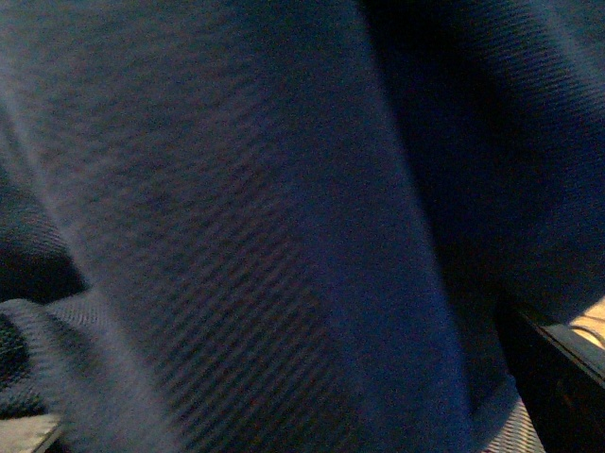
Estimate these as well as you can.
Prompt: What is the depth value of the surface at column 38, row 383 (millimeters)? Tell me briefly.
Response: It's 64mm away.

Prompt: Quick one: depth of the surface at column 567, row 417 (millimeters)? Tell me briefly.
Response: About 72mm from the camera.

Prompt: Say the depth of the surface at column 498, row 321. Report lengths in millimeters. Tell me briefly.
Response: I'd estimate 94mm.

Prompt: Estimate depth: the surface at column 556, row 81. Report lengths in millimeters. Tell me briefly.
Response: It's 67mm away.

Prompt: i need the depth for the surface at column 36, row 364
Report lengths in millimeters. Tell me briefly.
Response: It's about 64mm away.

